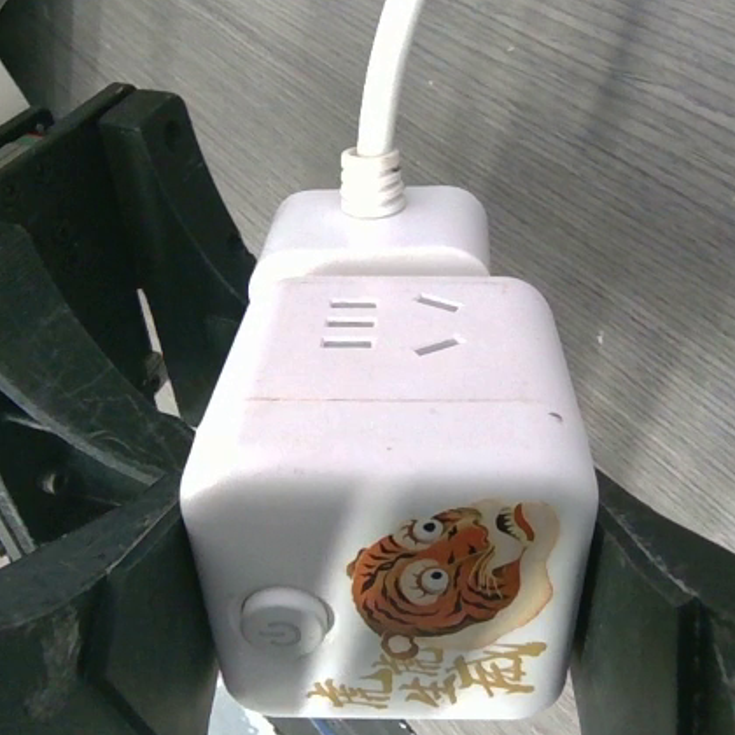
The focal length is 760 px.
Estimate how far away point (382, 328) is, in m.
0.121
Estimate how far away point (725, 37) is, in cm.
17.8
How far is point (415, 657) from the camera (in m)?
0.115
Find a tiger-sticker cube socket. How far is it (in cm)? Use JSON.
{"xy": [396, 524], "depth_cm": 10.0}
